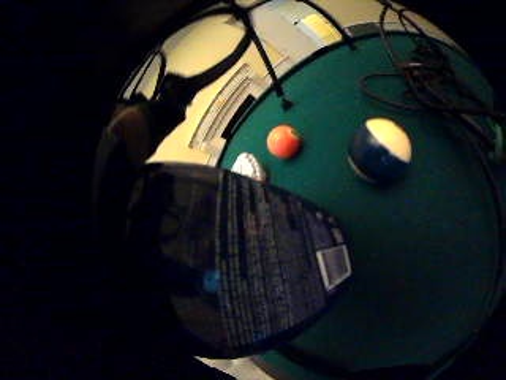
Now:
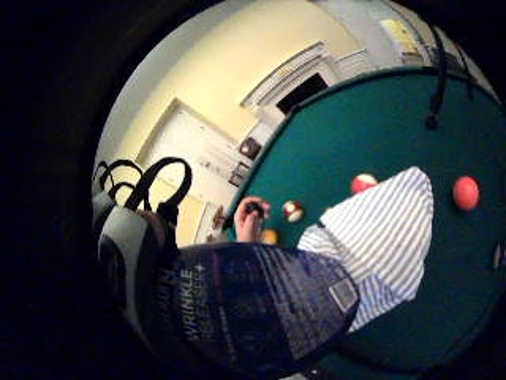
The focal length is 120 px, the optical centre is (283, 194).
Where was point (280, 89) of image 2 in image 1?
[221, 119]
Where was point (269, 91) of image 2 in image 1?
[211, 124]
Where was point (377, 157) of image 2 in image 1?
hidden
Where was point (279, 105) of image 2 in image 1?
[223, 134]
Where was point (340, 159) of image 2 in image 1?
hidden
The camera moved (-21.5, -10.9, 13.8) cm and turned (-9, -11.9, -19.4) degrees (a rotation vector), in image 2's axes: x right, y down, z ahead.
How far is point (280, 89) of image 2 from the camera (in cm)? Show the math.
In image 1: (221, 119)
Lens distortion: too large to triangulate
Depth by eye ≈ 195.5 cm
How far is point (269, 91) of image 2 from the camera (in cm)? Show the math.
In image 1: (211, 124)
Lens distortion: too large to triangulate
Depth by eye ≈ 195.8 cm
